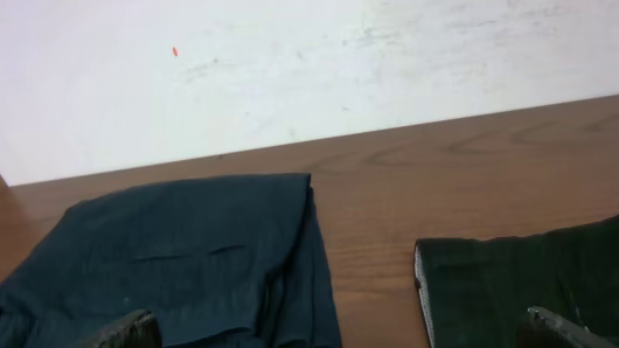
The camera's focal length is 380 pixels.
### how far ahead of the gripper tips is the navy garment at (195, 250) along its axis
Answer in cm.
~19.4 cm

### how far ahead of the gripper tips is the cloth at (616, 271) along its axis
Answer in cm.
~16.1 cm

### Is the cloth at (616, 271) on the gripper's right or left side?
right

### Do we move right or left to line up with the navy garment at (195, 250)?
left

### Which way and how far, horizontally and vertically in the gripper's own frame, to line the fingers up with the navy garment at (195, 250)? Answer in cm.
left: 12.2 cm and down: 11.1 cm

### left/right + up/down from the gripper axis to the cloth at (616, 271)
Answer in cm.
right: 21.0 cm and down: 10.6 cm

